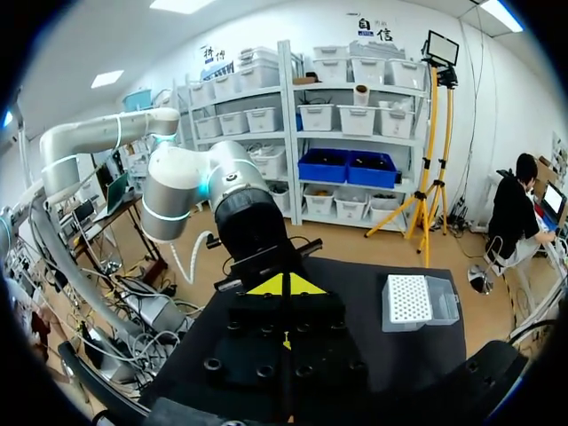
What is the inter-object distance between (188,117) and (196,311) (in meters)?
2.353

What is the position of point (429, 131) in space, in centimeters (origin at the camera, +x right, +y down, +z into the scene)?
(105.8, -56.5, 102.0)

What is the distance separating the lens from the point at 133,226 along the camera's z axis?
7.148 ft

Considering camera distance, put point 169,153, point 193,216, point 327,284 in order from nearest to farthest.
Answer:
point 169,153 → point 327,284 → point 193,216

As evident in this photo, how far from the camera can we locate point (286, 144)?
1.581 meters

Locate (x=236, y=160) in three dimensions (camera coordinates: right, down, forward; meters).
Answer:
(-0.086, -0.079, 0.300)

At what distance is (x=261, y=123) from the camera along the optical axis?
62.43 inches

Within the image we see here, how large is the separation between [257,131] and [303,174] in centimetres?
59.9

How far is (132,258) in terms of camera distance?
157.8 centimetres

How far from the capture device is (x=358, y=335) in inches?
12.52

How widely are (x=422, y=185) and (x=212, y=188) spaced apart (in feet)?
5.036

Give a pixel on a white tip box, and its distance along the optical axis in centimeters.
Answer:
(417, 302), 29.6 centimeters

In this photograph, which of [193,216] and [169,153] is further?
[193,216]

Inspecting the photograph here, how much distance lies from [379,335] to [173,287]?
62.80 inches

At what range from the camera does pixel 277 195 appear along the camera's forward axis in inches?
73.77

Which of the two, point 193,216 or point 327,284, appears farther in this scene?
point 193,216

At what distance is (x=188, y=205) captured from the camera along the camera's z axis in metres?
0.284

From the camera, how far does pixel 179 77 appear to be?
205.4 cm
